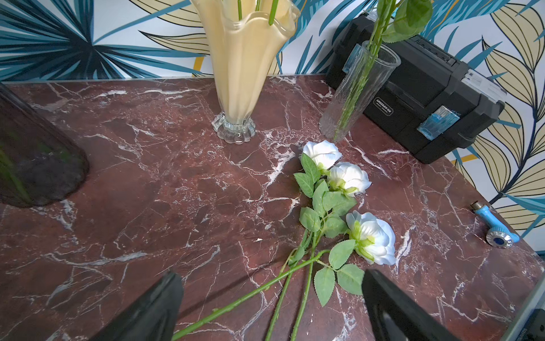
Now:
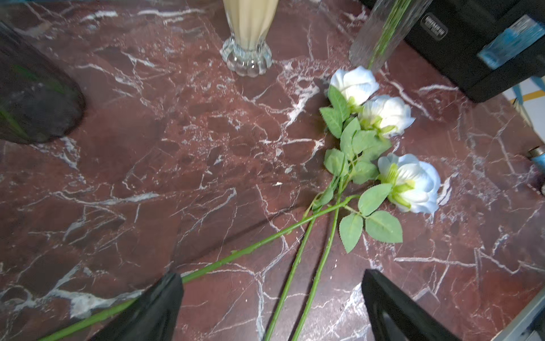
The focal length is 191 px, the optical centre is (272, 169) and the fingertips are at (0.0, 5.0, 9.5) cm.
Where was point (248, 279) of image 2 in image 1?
[228, 339]
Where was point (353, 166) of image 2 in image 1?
[324, 222]
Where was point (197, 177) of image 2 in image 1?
[184, 235]
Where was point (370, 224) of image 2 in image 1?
[341, 277]
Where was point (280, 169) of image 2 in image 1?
[260, 226]
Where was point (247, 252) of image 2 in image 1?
[227, 310]
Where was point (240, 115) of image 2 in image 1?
[227, 177]
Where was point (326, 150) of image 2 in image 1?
[301, 207]
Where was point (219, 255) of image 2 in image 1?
[200, 313]
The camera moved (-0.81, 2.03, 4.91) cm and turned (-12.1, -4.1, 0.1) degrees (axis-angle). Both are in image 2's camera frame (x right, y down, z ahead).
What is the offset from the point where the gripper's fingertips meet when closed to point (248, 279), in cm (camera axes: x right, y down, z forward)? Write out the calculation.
In image 1: (228, 339)
Lens distortion: small
Corrected for the turn = (228, 339) rotated by (12.1, 4.1, -0.1) degrees = (248, 276)
Disparity in y = 276 - 279 = -3 px, too small to triangulate
Estimated depth ~ 23.6 cm
Right of the camera ~ -2.9 cm
Down from the camera ~ 12.7 cm
Offset = (right, down, depth) - fingertips = (-2.9, 12.7, 23.6) - (0.0, 5.0, 9.5) = (-2.9, 7.7, 14.1) cm
Would closing now pinch that exact spot? no
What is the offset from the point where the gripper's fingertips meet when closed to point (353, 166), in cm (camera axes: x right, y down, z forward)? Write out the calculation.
In image 1: (324, 222)
Lens distortion: small
Corrected for the turn = (324, 222) rotated by (12.1, 4.1, -0.1) degrees = (337, 181)
Disparity in x = 337 - 353 = -16 px
Pixels from centre = 337 - 272 = 65 px
Depth = (focal length * move right - pixels from centre * move ahead) / disparity = (191 * (-0.81) - 65 * 4.91) / (-16) = (-154.71 - 319.15) / (-16) = -473.86 / (-16) = 29.6 cm
Right of the camera = (x - centre x) * depth / focal length = (353 - 272) * 29.6 / 191 = 12.6 cm
Down from the camera = (y - centre y) * depth / focal length = (166 - 169) * 29.6 / 191 = -0.5 cm
Offset = (right, down, depth) - fingertips = (12.6, -0.5, 29.6) - (0.0, 5.0, 9.5) = (12.6, -5.5, 20.1) cm
Would closing now pinch that exact spot? no
